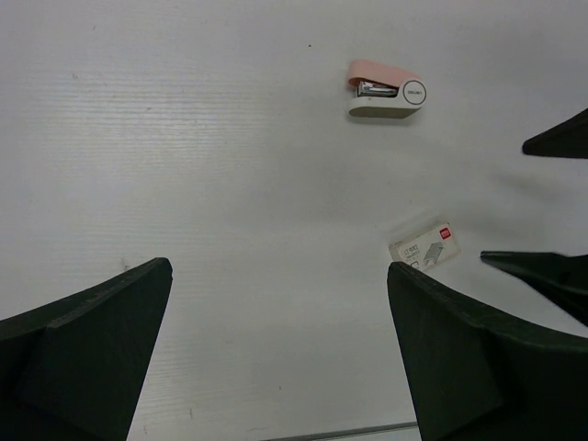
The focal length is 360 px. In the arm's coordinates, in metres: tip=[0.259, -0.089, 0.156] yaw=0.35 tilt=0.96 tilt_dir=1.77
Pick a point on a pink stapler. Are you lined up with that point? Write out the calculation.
Pink stapler: pixel (389, 92)
Going straight down, the gripper lands at: (247, 257)
Offset right in the image ≈ 0.111 m
Offset up in the image ≈ 0.136 m
Image right, in the arm's axes = (cos(yaw), sin(yaw)) = (cos(0.35), sin(0.35)) = (0.939, 0.343)
Image up, in the arm's axes = (-sin(yaw), cos(yaw)) = (-0.343, 0.939)
Move = offset right * image right + offset up * image up = 0.111 * (0.939, 0.343) + 0.136 * (-0.343, 0.939) = (0.058, 0.166) m
Goal = tip + move = (0.259, -0.089) + (0.058, 0.166) = (0.317, 0.077) m
Length of the move = sqrt(0.058^2 + 0.166^2) = 0.176 m
Lined up (within 0.02 m)? 0.176 >= 0.02, so no
